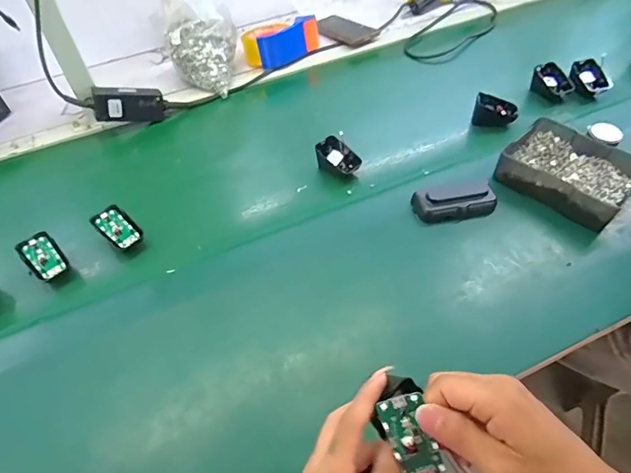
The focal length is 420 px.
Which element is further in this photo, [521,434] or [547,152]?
[547,152]

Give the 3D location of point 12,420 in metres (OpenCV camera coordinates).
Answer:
(-0.309, 0.188, 0.403)

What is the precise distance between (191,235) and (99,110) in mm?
321

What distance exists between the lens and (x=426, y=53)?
36.40 inches

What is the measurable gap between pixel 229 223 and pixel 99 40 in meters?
0.70

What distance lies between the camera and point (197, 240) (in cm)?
57.9

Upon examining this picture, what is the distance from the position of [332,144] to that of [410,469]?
1.603 ft

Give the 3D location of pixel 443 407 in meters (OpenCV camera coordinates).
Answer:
(0.084, 0.114, 0.273)

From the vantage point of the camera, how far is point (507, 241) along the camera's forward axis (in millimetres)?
553

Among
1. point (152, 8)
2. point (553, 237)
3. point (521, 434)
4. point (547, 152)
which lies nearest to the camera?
point (521, 434)

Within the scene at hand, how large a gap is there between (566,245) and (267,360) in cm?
40.9

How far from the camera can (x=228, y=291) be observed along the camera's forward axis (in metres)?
0.51

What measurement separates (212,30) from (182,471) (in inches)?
29.58

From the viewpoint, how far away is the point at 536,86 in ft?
2.58

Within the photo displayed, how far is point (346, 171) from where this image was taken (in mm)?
653

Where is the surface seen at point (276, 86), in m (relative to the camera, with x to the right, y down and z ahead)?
(-0.087, -0.325, 0.950)

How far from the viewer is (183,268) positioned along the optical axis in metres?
0.54

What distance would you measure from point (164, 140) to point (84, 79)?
0.529 feet

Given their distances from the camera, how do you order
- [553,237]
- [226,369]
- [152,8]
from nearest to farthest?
[226,369], [553,237], [152,8]

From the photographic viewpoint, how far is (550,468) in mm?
241

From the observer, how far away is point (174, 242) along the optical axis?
0.57m

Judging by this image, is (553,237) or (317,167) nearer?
(553,237)

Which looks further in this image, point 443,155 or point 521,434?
point 443,155
